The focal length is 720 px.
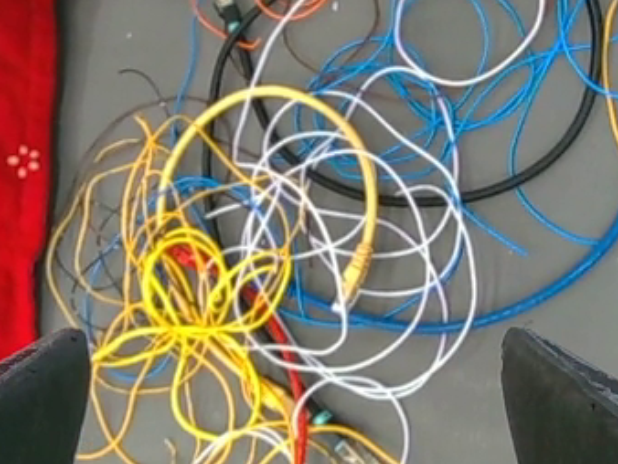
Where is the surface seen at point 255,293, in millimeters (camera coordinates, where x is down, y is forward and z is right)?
(39, 458, -34)

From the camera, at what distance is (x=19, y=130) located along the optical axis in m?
0.529

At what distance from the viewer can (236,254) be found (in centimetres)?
47.4

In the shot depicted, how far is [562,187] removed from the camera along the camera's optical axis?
1.317 feet

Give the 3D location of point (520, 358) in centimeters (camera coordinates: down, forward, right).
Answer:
(2.4, 13.7, 4.0)

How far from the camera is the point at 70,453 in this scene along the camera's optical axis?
13.6cm

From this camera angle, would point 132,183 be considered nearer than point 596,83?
No

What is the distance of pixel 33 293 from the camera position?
528mm

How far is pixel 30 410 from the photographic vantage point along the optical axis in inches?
4.51

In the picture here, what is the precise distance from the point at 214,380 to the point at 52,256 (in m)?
0.170

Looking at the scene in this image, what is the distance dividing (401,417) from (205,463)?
5.23 inches

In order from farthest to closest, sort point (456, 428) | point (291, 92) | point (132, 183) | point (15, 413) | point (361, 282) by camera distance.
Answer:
1. point (132, 183)
2. point (291, 92)
3. point (361, 282)
4. point (456, 428)
5. point (15, 413)

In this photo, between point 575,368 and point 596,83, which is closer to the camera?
point 575,368

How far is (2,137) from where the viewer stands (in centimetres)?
52.3

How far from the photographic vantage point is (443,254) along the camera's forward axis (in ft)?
1.382

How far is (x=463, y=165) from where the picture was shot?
0.426m

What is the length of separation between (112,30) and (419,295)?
0.319 metres

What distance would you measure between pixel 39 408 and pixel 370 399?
1.062ft

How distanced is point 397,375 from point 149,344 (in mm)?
178

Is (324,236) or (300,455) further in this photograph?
(324,236)

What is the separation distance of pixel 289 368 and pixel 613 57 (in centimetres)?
26.0

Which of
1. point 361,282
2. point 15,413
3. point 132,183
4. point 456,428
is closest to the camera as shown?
point 15,413

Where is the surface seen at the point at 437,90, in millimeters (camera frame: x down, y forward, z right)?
(-86, 440, 79)
